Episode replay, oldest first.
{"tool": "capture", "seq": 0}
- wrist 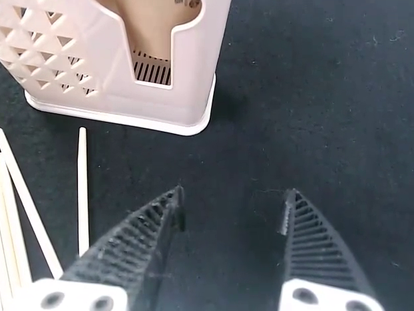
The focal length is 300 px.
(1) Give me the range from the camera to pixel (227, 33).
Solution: 25.7 cm
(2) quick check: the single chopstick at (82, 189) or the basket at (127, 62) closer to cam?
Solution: The basket
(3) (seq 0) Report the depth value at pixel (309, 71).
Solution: 25.0 cm
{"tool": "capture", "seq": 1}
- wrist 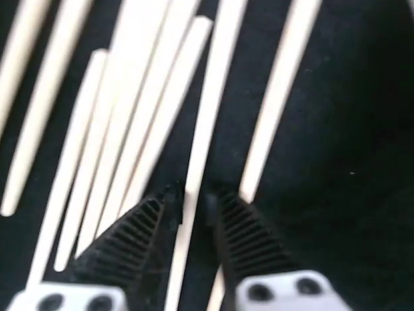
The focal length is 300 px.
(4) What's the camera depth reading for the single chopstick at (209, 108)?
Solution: 10.2 cm
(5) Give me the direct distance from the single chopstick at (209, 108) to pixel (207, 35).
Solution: 2.3 cm
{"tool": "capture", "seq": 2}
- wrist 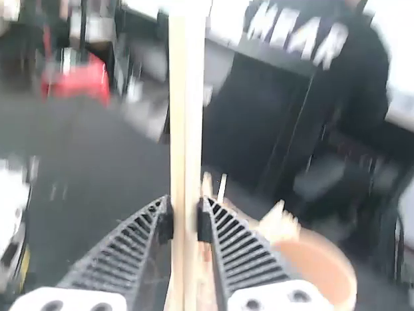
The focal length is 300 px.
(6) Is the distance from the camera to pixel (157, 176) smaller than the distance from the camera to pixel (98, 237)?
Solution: No
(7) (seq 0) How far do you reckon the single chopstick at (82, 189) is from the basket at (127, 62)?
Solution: 9.3 cm
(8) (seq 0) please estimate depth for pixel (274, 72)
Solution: 24.7 cm
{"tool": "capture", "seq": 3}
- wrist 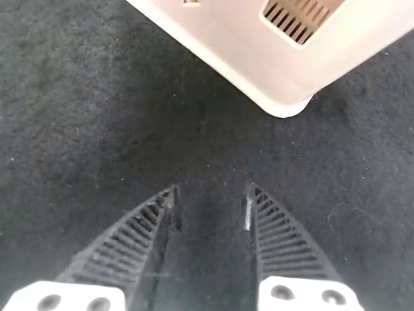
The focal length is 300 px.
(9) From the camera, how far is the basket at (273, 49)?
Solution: 15.6 cm
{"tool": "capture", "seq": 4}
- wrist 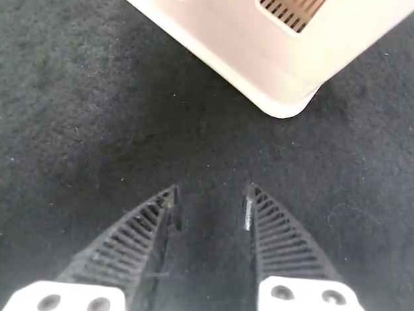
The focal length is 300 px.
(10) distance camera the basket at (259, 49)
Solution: 15.0 cm
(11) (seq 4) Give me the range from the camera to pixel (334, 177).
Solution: 17.8 cm
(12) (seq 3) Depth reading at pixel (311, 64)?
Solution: 15.1 cm
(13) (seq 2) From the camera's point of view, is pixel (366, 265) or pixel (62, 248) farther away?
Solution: Pixel (366, 265)
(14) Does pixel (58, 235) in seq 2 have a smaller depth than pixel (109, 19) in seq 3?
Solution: No
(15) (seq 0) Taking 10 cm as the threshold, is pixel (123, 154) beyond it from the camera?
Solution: Yes
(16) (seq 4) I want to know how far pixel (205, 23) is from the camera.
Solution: 16.0 cm
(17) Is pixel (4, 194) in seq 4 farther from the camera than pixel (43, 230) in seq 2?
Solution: No
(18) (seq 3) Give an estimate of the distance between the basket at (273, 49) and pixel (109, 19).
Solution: 9.3 cm
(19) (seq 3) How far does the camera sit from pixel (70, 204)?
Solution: 14.3 cm
